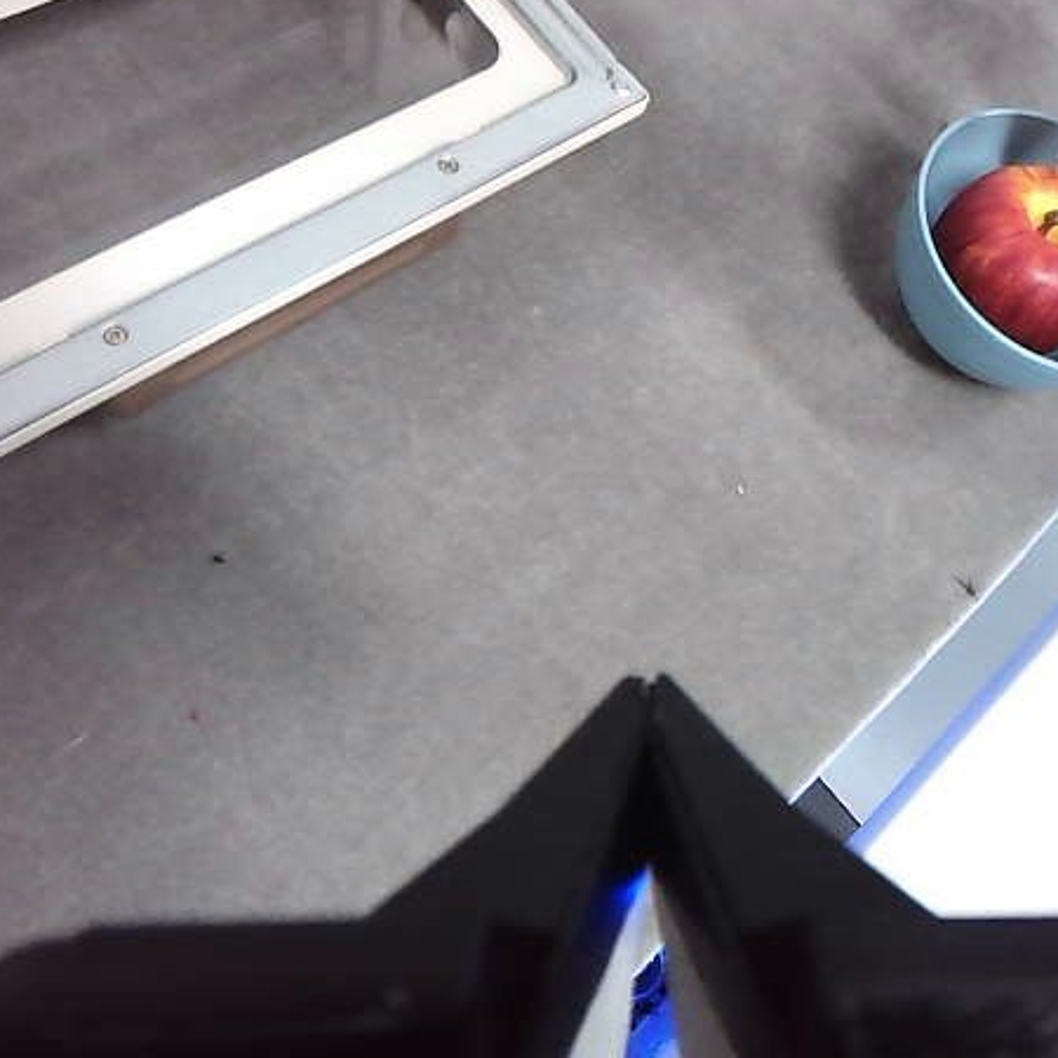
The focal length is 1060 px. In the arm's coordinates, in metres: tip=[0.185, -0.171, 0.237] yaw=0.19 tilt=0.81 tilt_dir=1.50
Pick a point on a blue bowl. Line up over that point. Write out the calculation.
Blue bowl: at (981, 304)
Going straight down, the gripper lands at: (453, 886)
Error right in the picture: about 0.183 m
Error up in the picture: about 0.212 m
Picture right, in the arm's axes = (cos(yaw), sin(yaw)) = (cos(0.19), sin(0.19)) = (0.982, 0.189)
Picture up, in the arm's axes = (-sin(yaw), cos(yaw)) = (-0.189, 0.982)
Move = error right * picture right + error up * picture up = 0.183 * (0.982, 0.189) + 0.212 * (-0.189, 0.982) = (0.140, 0.243) m
Target = tip + move = (0.185, -0.171) + (0.140, 0.243) = (0.325, 0.072) m
Distance to move = sqrt(0.140^2 + 0.243^2) = 0.280 m
Lined up before moving (within 0.02 m)? 0.280 >= 0.02, so no
